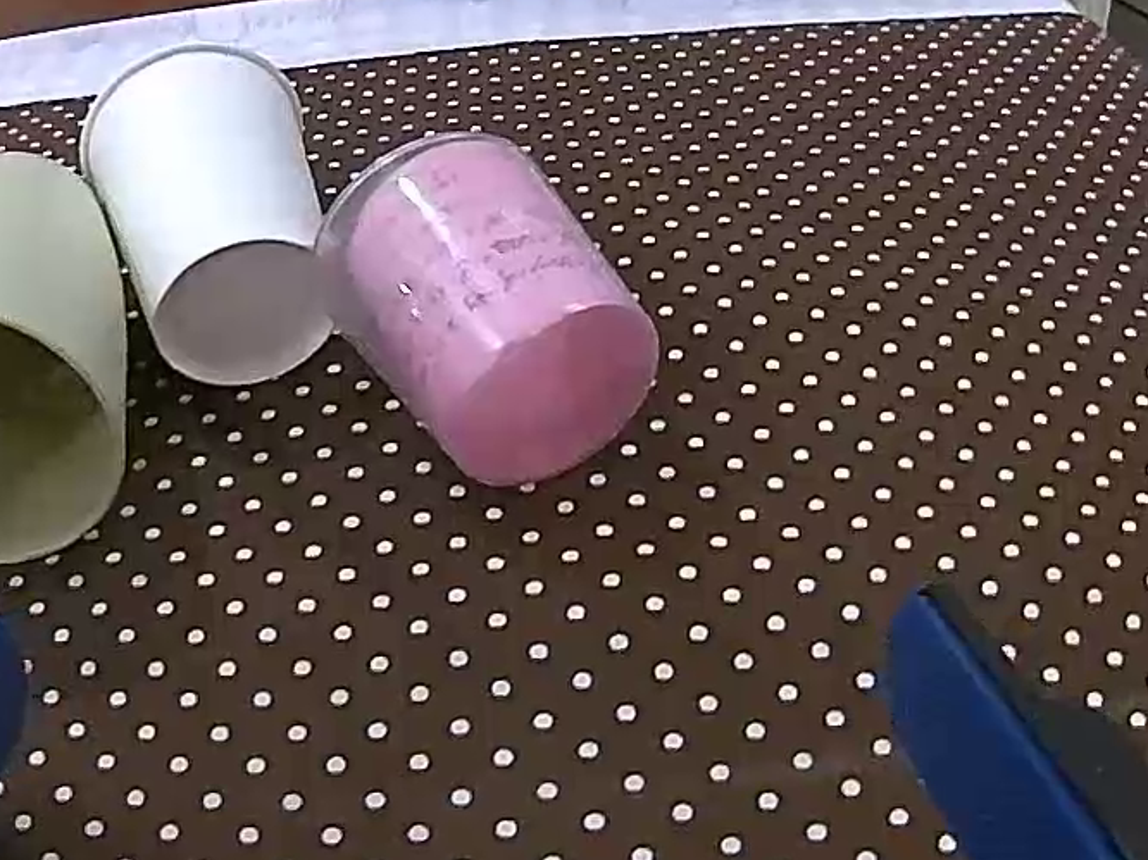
If you numbered the pink cup @ (462, 278) and the white paper cup @ (193, 145) from left to right, which would get number 1: the pink cup @ (462, 278) or the white paper cup @ (193, 145)?
the white paper cup
Drawing a vertical line through the pink cup @ (462, 278), how many of the white paper cup @ (193, 145) and the pink cup @ (462, 278) lie strictly to its left in the picture: one or none?
one
